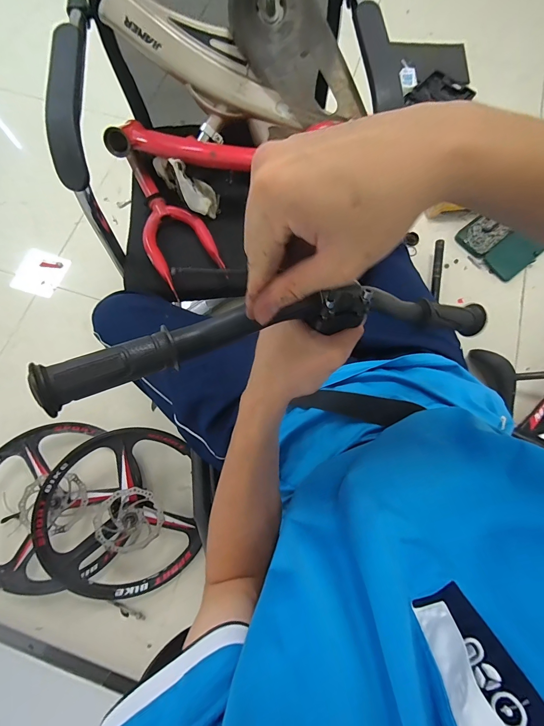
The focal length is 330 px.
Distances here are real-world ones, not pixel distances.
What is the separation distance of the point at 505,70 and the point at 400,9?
61.2 centimetres

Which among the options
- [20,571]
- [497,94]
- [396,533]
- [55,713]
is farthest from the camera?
[497,94]

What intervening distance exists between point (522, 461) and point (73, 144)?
674 millimetres

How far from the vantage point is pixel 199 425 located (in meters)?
0.48

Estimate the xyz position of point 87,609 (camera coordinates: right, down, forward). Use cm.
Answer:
(-47.7, 63.7, 84.2)

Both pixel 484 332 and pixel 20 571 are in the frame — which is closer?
pixel 20 571

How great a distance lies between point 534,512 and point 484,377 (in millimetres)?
909

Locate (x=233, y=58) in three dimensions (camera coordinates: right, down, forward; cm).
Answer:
(-6.9, -54.3, 58.2)

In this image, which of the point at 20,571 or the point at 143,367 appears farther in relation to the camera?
the point at 20,571

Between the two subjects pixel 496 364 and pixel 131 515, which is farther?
pixel 496 364

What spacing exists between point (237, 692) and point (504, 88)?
2.17m

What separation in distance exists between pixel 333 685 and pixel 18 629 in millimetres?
1064

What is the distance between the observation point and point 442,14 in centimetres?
147.5

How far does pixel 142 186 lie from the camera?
66.6 centimetres

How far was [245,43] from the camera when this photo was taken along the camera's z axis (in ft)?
1.83

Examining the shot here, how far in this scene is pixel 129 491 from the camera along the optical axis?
78.6cm

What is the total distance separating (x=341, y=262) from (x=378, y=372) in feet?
0.98

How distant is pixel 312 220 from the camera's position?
156 millimetres

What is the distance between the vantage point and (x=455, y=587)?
0.671ft

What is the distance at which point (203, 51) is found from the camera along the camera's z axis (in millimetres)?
575

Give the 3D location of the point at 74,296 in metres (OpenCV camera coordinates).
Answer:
(-0.698, -0.236, 1.153)

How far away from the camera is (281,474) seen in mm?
421

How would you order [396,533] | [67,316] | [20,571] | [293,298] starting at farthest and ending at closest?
1. [67,316]
2. [20,571]
3. [396,533]
4. [293,298]
